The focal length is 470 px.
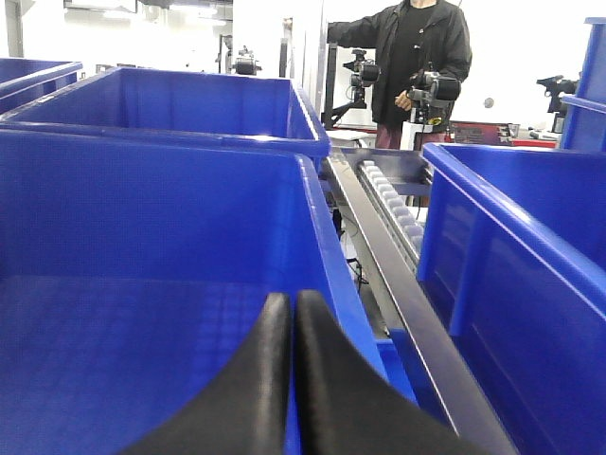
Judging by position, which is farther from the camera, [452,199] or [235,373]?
[452,199]

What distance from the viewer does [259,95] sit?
36.29 inches

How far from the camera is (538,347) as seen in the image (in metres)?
0.35

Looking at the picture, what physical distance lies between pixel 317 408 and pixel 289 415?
29mm

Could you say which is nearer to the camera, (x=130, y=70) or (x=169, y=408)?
(x=169, y=408)

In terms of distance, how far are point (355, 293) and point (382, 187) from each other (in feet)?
2.21

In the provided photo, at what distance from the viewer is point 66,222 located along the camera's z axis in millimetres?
497

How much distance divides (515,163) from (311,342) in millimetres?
528

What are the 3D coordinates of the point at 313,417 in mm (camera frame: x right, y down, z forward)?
(3, 30, 68)

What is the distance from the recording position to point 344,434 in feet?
0.20

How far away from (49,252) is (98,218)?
0.07 meters

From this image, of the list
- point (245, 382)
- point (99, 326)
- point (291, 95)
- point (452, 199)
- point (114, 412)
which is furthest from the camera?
point (291, 95)

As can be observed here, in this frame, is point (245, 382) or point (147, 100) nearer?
point (245, 382)

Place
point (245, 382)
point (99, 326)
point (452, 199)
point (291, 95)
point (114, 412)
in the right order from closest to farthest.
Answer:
point (245, 382) → point (114, 412) → point (99, 326) → point (452, 199) → point (291, 95)

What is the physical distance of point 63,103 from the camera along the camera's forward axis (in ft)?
2.10

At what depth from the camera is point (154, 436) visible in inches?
2.39

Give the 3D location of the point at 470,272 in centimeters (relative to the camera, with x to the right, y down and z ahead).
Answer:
(17.1, 6.3, 45.2)

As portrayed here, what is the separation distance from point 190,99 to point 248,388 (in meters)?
0.90

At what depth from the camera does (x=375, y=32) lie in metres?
2.52

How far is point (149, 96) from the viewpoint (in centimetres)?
91.6

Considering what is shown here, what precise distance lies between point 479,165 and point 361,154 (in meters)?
0.55

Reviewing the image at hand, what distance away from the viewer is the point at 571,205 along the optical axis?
1.878 ft

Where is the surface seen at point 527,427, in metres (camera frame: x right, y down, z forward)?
(0.182, 0.169, 0.363)
